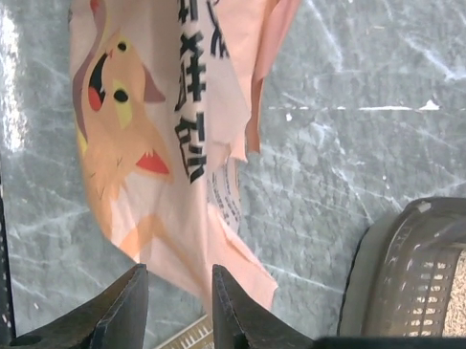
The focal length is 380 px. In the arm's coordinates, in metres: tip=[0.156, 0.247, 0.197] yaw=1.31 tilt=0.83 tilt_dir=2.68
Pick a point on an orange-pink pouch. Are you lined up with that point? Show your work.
Orange-pink pouch: pixel (168, 74)
Spot straight below the gripper: (160, 255)
Offset right in the picture: about 0.001 m
Offset up in the picture: about 0.087 m
Picture right, in the arm's axes = (cos(yaw), sin(yaw)) = (cos(1.31), sin(1.31)) = (0.258, 0.966)
Picture up, in the arm's axes = (-sin(yaw), cos(yaw)) = (-0.966, 0.258)
Move = offset right * picture right + offset up * picture up = 0.001 * (0.258, 0.966) + 0.087 * (-0.966, 0.258) = (-0.084, 0.023) m
Goal = tip + move = (0.156, 0.247) + (-0.084, 0.023) = (0.072, 0.270) m
Length of the move = sqrt((-0.084)^2 + 0.023^2) = 0.087 m
Lined up (within 0.02 m)? 0.087 >= 0.02, so no
